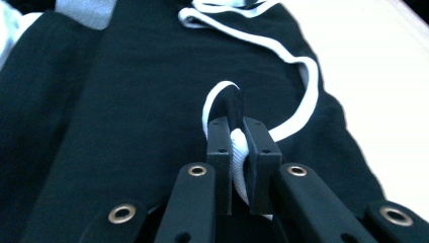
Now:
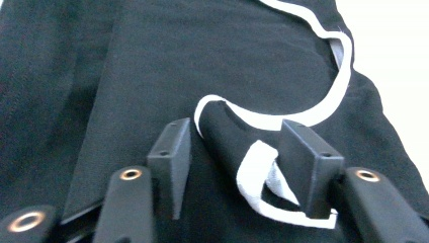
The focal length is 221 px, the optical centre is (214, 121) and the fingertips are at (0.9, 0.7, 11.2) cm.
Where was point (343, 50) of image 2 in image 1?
[308, 71]
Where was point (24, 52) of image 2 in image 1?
[19, 95]
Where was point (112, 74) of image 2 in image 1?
[81, 109]
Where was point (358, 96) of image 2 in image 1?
[325, 114]
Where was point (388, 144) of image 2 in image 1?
[351, 157]
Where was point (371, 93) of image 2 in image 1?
[336, 110]
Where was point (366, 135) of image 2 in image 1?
[332, 149]
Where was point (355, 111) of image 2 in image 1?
[322, 128]
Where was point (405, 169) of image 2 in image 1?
[368, 181]
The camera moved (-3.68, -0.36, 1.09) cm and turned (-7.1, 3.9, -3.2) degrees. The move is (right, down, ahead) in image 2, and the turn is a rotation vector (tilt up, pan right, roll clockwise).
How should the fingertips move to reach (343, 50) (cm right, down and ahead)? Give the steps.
Same point in image 1: (308, 71)
Lens distortion: small
Without the rotation = (308, 71) rotated by (7.1, -3.9, 3.2) degrees = (297, 48)
Disparity in x = 297 - 343 = -46 px
Pixels from centre = 297 - 214 = 83 px
Depth = (focal length × move right - pixels from centre × move ahead) / disparity = (221 × (-3.68) - 83 × 1.09) / (-46) = (-813.28 - 90.47) / (-46) = -903.75 / (-46) = 19.6 cm
Right of the camera ≈ 11.6 cm
Down from the camera ≈ -6.4 cm
Offset = (right, down, depth) - fingertips = (11.6, -6.4, 19.6) - (0.9, 0.7, 11.2) = (10.7, -7.1, 8.4) cm
Between the fingers? no
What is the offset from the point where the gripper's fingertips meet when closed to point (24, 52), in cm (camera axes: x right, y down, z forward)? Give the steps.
Same point in image 1: (19, 95)
Lens distortion: small
Without the rotation = (19, 95) rotated by (7.1, -3.9, 3.2) degrees = (-13, 51)
Disparity in x = -13 - 24 = -37 px
Pixels from centre = -13 - 214 = -227 px
Depth = (focal length × move right - pixels from centre × move ahead) / disparity = (221 × (-3.68) - (-227) × 1.09) / (-37) = (-813.28 - (-247.43)) / (-37) = -565.85 / (-37) = 15.3 cm
Right of the camera = (x - centre x) × depth / focal length = (24 - 214) × 15.3 / 221 = -13.2 cm
Down from the camera = (y - centre y) × depth / focal length = (52 - 121) × 15.3 / 221 = -4.8 cm
Offset = (right, down, depth) - fingertips = (-13.2, -4.8, 15.3) - (0.9, 0.7, 11.2) = (-14.1, -5.5, 4.1) cm
Between the fingers? no
